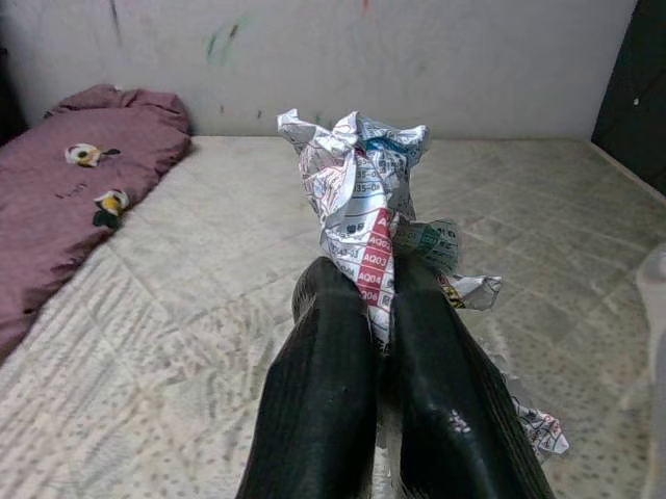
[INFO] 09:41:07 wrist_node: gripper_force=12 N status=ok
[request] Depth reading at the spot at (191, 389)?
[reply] Looks like 55.8 cm.
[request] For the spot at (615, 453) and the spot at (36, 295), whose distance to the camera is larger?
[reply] The spot at (36, 295), it's more distant.
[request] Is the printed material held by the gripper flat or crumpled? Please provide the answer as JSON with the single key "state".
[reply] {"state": "crumpled"}
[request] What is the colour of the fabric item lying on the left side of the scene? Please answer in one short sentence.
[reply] The fabric item is a dusty purple colour.
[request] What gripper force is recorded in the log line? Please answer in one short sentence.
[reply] The recorded gripper force is 12 N.
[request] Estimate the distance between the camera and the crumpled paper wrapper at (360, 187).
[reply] Roughly 8.9 cm from the viewpoint.
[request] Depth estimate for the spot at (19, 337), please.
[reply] 63.1 cm or so.
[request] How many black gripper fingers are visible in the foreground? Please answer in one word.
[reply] Two
